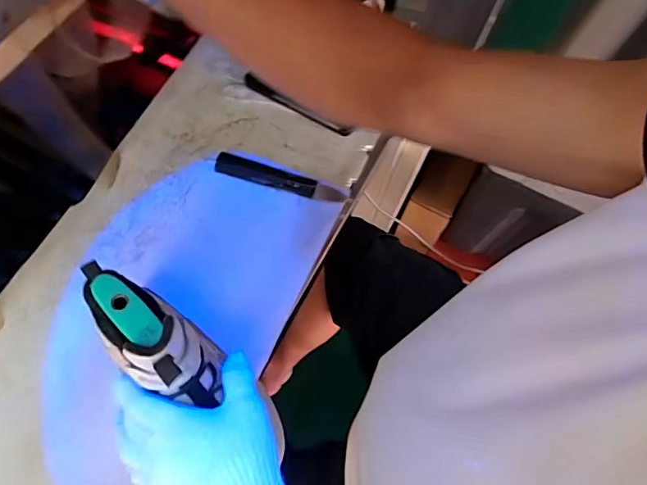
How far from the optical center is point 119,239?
54.5 cm

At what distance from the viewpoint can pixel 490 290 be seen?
34.0 centimetres

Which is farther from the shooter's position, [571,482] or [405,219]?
[405,219]

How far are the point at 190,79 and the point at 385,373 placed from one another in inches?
18.00

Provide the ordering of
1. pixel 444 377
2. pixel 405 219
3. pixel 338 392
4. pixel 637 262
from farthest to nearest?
pixel 405 219
pixel 338 392
pixel 444 377
pixel 637 262

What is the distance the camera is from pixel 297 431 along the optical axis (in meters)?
0.83

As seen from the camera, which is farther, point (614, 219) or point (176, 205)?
point (176, 205)

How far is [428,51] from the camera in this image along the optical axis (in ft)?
1.24

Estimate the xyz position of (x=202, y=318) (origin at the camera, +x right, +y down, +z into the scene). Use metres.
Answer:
(-0.134, 0.084, 0.513)

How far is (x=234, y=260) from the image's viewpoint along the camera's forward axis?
1.817 ft

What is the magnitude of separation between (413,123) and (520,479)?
272mm

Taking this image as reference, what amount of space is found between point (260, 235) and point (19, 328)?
0.952ft

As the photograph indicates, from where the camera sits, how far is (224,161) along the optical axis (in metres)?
0.59

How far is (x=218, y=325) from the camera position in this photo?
1.680ft

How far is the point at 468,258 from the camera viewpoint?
1231 millimetres

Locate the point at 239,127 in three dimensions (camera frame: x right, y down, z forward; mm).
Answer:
(-113, -154, 623)

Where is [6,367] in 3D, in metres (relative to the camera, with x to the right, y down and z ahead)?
(-0.343, 0.135, 0.483)

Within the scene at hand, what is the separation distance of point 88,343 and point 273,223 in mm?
253

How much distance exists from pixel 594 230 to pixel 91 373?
1.595 ft

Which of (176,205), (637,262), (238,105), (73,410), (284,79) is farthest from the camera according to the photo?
(238,105)

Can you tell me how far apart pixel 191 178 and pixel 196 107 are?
0.11 m

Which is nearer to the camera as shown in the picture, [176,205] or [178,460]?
[178,460]

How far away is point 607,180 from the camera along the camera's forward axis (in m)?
0.34
